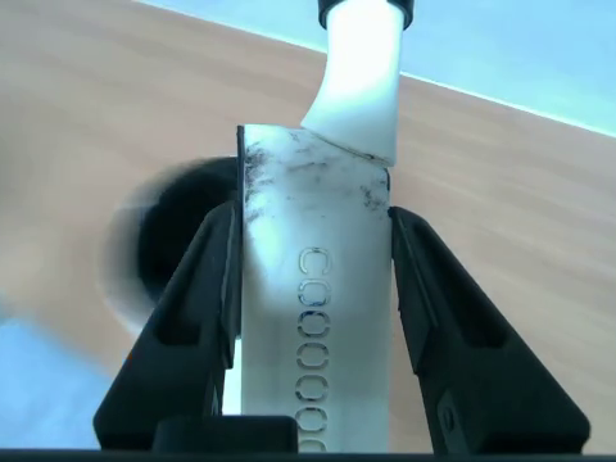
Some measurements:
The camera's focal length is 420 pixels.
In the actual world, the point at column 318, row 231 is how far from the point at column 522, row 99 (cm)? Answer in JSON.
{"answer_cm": 61.6}
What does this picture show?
A black gripper holds a flat, pale object above a light brown surface, with a dark round shape blurred behind it.
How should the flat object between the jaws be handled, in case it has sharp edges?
Grip it firmly and avoid its edges.
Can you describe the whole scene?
Two black gripper jaws hold a pale, flat object that has a row of oval marks and a narrower neck at the top. Behind it is a light brown surface with a blurry dark round shape on the left. Pale blue areas show at the upper right and lower left.
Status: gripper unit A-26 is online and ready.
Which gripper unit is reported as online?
A-26
